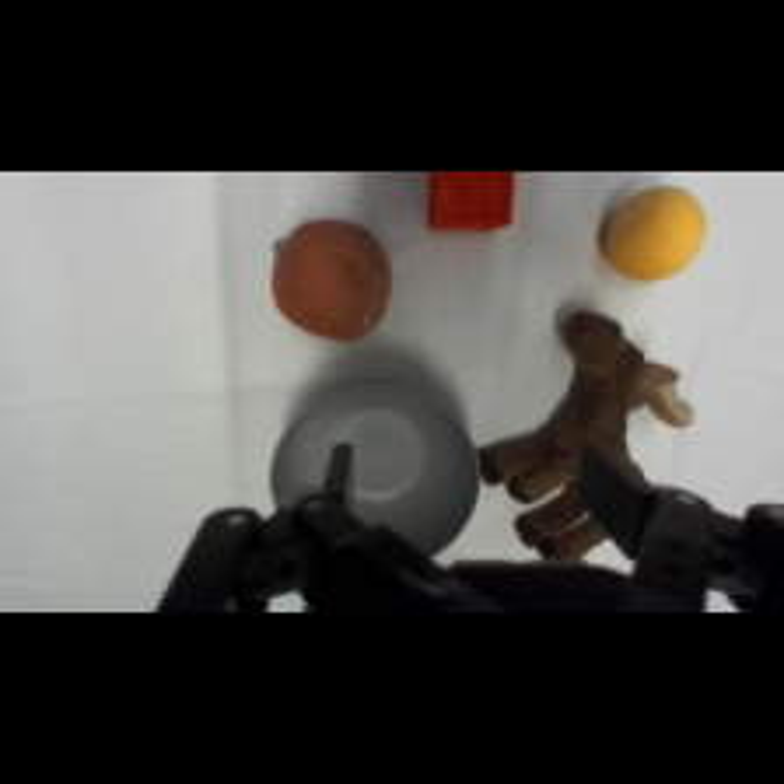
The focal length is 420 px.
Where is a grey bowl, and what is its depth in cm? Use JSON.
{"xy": [414, 470], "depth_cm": 41.3}
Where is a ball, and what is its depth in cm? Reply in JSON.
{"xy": [659, 232], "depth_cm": 30.8}
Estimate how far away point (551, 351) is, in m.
0.39
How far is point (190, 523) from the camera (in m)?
0.43
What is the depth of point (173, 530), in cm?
43.6
